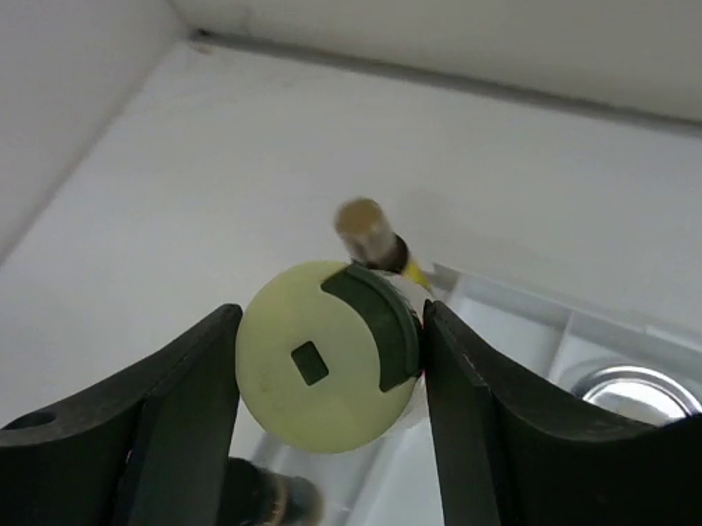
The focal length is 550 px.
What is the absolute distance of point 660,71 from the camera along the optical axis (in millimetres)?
423

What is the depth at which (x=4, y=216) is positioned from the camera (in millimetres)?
592

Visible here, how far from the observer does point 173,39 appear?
2.248ft

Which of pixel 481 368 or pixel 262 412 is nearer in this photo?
pixel 481 368

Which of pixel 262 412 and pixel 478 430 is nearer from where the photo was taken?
pixel 478 430

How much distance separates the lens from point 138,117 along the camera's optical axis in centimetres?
64.0

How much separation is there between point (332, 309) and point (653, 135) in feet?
1.35

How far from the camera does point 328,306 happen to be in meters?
0.14

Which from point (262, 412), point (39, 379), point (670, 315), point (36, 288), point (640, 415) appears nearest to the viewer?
point (262, 412)

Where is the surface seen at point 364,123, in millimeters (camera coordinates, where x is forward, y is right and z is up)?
(536, 13, 137)

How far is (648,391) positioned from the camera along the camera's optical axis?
35.8 cm

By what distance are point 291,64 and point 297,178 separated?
0.525 ft

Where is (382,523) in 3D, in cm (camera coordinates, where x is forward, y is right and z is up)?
(37.0, 2.1, -17.3)

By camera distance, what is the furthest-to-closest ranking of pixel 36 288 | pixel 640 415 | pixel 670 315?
pixel 36 288
pixel 670 315
pixel 640 415

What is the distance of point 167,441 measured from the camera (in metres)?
0.09

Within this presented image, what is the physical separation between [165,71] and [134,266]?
0.885ft

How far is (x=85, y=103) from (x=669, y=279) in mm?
612

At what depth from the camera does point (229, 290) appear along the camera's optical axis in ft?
1.62

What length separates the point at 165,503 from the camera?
0.09 meters

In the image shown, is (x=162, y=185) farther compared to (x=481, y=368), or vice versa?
(x=162, y=185)

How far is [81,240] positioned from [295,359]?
519 mm

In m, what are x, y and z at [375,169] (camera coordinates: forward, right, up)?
(0.507, 0.023, 0.087)

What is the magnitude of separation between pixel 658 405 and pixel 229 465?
0.27 meters
